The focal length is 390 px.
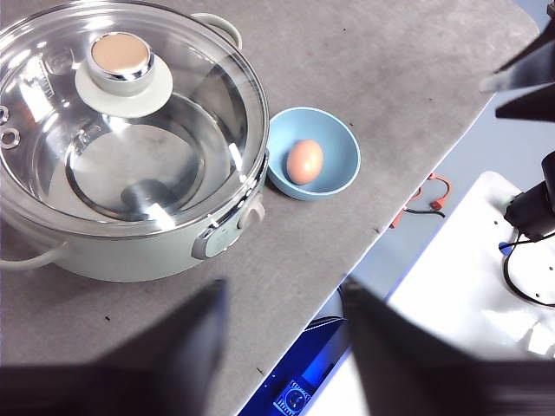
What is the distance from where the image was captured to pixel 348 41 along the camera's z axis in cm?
62.2

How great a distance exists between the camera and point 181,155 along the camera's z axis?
44.0 cm

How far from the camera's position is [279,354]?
40.4 cm

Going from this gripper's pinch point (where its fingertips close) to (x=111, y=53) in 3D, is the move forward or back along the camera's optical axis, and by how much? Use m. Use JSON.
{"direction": "forward", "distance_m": 0.148}

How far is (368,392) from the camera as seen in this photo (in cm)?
10.5

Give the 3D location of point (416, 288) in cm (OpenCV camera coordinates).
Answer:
(15.7, 9.4, 46.8)

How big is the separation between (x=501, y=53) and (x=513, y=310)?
0.464 meters

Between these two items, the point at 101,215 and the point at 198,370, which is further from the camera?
the point at 101,215

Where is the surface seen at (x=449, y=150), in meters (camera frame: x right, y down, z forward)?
(0.241, -0.085, 0.575)

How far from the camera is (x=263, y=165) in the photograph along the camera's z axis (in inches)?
13.86

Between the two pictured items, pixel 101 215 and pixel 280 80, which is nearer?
pixel 101 215

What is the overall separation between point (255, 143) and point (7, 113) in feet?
0.664

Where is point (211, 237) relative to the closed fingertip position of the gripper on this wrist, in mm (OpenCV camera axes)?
(-61, -3, 199)

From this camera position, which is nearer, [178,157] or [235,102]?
[235,102]

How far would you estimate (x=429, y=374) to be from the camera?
0.233 feet

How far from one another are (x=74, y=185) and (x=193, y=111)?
0.143 metres

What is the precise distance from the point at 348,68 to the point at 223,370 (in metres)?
0.454

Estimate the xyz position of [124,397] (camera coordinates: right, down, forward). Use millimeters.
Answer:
(-26, 31, 65)

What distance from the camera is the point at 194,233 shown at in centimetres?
31.4

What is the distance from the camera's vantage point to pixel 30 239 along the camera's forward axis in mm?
299

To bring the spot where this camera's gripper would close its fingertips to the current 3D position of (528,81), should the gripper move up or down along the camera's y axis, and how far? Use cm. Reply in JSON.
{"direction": "up", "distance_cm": 11.7}

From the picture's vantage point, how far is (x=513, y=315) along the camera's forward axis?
0.480 metres

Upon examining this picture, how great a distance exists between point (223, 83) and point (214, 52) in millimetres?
30

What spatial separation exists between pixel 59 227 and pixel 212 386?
208 millimetres

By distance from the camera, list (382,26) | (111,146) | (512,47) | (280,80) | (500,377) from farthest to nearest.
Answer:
(512,47) → (382,26) → (280,80) → (111,146) → (500,377)

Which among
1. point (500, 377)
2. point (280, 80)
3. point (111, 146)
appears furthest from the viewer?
point (280, 80)

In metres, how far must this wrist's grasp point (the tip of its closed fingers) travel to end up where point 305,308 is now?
0.311
